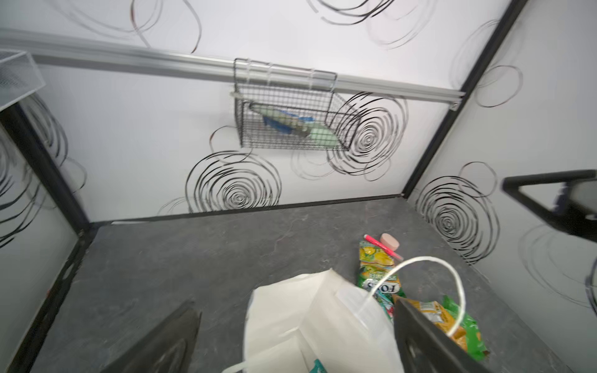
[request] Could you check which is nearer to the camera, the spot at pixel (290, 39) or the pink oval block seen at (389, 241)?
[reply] The spot at pixel (290, 39), I think.
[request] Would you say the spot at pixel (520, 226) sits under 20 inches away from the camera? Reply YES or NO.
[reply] NO
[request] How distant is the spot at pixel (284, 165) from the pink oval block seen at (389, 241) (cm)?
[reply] ~42 centimeters
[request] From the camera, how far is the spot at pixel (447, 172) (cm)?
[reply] Approximately 82 centimeters.
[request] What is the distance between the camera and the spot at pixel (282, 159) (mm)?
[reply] 705 millimeters from the camera.
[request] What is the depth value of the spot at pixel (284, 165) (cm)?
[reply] It's about 72 centimeters away.
